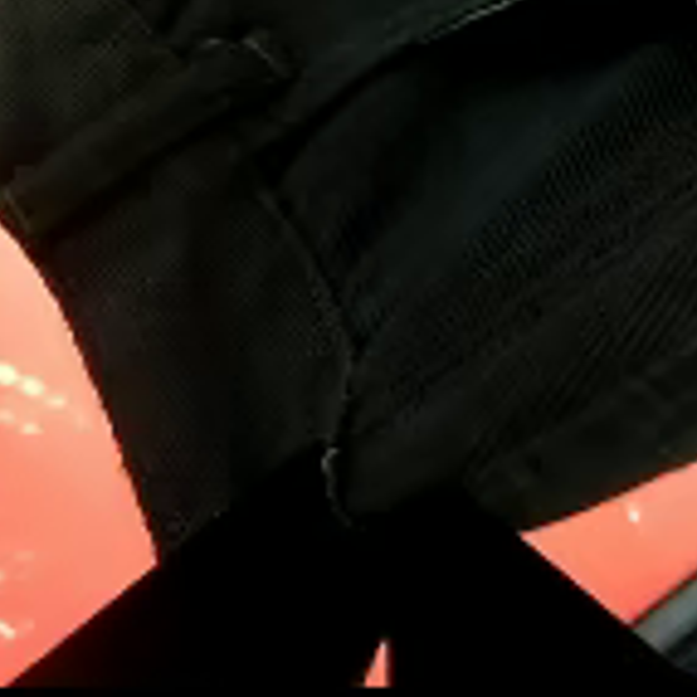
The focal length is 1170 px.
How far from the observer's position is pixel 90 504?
33.4 centimetres

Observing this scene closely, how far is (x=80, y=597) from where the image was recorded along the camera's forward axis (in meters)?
0.346

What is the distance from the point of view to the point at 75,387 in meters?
0.321

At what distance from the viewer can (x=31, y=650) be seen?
355 millimetres

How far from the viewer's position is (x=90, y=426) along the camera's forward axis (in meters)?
0.325

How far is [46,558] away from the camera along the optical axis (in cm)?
34.3

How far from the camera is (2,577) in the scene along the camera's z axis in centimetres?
34.7

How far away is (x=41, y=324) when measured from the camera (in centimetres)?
31.5
